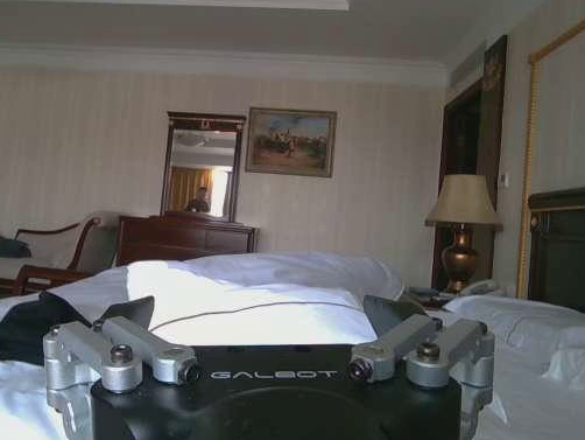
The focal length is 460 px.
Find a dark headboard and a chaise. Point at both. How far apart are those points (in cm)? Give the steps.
Dark headboard: at (167, 237), depth ≈ 370.4 cm
Chaise: at (71, 252), depth ≈ 356.4 cm
Gap in the image plane ≈ 72.9 cm
Depth gap = 370.4 - 356.4 = 14.0 cm
Total distance = √(gap in the image plane² + depth gap²) = √(72.9² + 14.0²) = 74.2 cm
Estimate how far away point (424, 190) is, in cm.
387.0
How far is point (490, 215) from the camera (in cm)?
257.1
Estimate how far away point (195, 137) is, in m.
4.125
